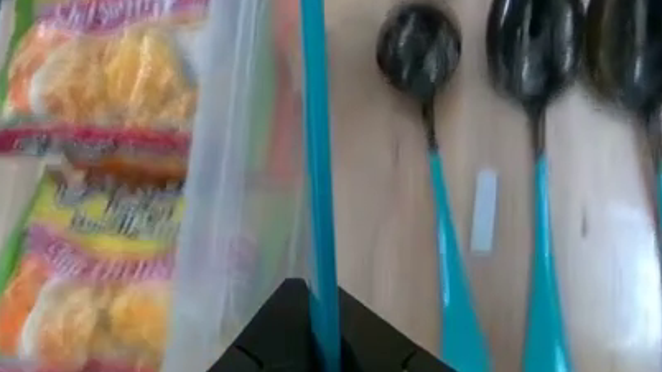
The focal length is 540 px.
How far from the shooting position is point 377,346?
0.075 metres

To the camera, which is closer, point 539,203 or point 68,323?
point 68,323

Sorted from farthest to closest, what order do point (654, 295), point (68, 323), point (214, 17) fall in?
point (654, 295)
point (68, 323)
point (214, 17)

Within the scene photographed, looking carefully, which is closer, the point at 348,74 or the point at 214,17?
the point at 214,17

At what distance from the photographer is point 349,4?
12.43 inches

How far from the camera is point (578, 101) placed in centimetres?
26.6

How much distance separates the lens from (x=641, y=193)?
249mm

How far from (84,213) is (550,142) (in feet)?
0.719

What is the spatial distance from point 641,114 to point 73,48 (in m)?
0.248

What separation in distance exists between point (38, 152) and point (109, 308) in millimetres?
84

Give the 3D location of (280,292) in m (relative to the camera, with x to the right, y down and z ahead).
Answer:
(-0.009, 0.019, 0.096)

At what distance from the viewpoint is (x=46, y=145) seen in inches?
8.99

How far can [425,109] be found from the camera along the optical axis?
0.933ft

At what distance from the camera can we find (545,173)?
26.0cm

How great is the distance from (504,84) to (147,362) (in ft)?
0.672

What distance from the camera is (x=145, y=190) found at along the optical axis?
0.775 feet

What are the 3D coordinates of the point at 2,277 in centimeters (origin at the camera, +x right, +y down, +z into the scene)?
(-14.9, 4.1, 22.3)
